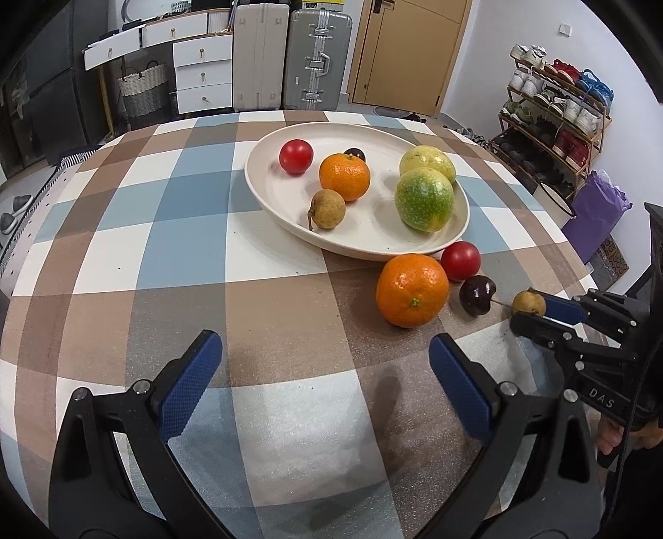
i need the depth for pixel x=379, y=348 0.14 meters
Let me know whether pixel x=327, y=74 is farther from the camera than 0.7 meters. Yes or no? yes
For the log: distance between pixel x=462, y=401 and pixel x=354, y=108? 2.23 meters
